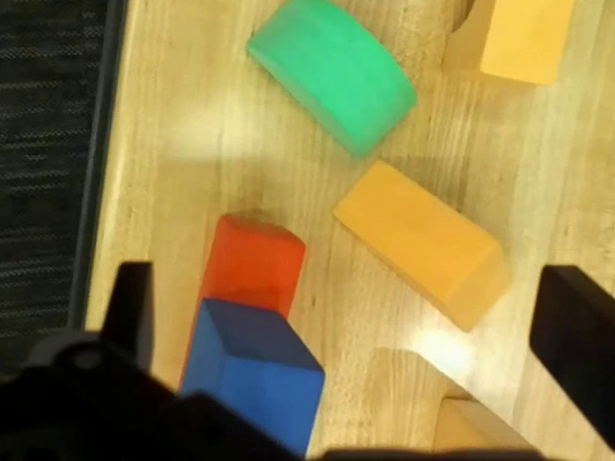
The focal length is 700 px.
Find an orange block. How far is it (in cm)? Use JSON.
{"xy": [439, 251], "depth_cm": 31.8}
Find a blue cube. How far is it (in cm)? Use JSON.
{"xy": [253, 365], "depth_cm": 24.1}
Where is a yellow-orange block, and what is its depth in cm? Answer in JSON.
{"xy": [472, 429], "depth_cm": 34.7}
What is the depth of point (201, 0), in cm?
32.6
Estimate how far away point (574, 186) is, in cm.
36.8
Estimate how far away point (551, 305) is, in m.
0.15
